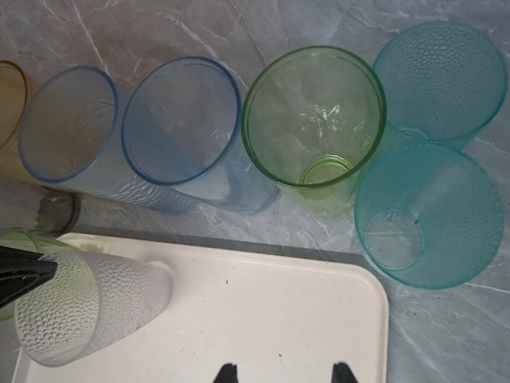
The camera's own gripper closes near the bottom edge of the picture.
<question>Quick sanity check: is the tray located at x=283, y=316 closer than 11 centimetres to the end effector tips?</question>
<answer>no</answer>
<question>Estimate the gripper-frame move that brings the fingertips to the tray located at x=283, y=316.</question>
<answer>left 0.3 centimetres, down 12.3 centimetres and forward 14.6 centimetres</answer>
